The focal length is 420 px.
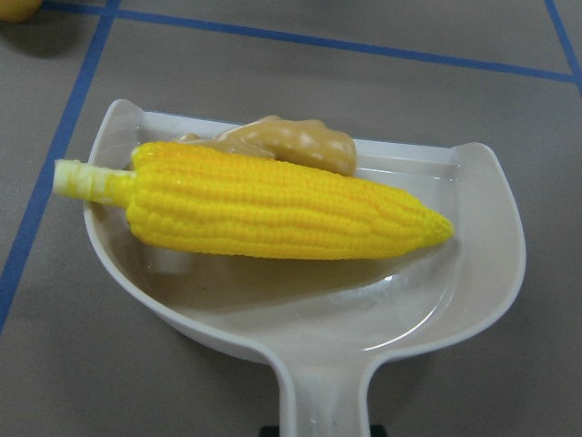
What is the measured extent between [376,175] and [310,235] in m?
0.101

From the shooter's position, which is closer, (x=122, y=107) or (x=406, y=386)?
(x=406, y=386)

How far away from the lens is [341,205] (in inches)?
8.07

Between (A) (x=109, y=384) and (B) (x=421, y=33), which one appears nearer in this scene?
(A) (x=109, y=384)

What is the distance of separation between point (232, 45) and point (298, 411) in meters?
0.273

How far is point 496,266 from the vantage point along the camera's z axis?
0.755 feet

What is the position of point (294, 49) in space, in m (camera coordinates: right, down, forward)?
(0.002, -0.135, 0.333)

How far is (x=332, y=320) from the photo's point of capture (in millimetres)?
232

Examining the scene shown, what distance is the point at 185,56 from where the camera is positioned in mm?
314

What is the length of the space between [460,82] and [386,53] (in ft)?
0.212

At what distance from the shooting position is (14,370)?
205 mm

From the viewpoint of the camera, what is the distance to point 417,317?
0.240 meters

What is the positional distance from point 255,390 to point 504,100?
290mm

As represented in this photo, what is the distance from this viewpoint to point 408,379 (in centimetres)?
22.8

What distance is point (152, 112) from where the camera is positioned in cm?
28.1

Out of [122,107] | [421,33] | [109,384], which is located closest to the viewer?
[109,384]

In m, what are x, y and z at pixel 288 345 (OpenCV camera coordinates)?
(-0.001, 0.065, 0.222)

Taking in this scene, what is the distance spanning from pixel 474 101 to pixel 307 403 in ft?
0.922

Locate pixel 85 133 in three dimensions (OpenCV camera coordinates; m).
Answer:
(-0.133, -0.056, 0.272)

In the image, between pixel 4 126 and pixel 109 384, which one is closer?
pixel 109 384

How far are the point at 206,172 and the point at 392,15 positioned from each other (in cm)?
27.2

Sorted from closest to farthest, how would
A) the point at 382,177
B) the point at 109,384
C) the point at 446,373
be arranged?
the point at 109,384, the point at 446,373, the point at 382,177

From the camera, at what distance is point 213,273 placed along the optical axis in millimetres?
234
